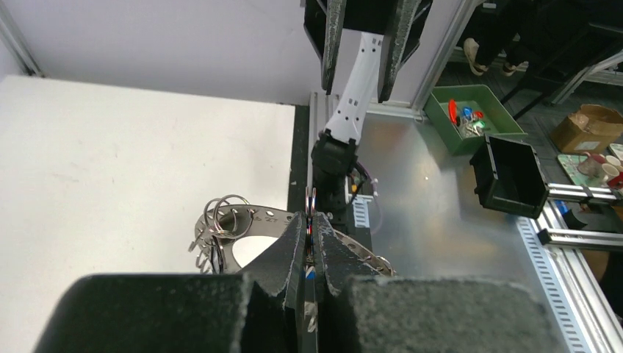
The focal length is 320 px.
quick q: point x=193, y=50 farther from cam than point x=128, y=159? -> Yes.
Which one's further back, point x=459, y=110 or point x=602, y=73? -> I think point x=602, y=73.
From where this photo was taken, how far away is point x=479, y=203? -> I'd estimate 72.0 centimeters.
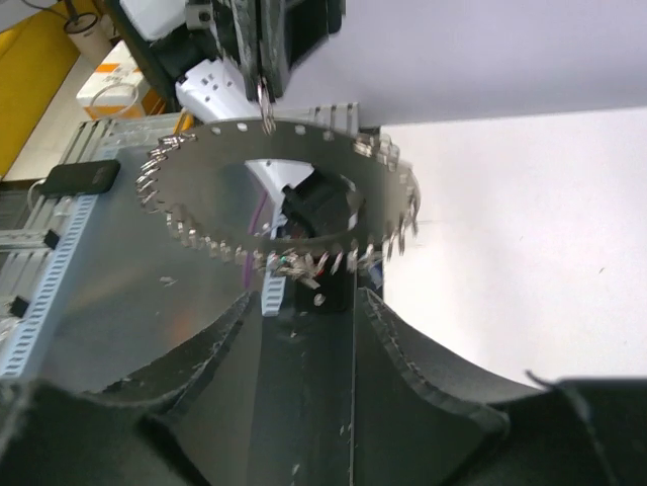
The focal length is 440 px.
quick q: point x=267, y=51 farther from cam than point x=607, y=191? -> No.
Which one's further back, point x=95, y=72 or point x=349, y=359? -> I think point x=95, y=72.
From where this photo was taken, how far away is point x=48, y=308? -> I'd estimate 65.2 centimeters.
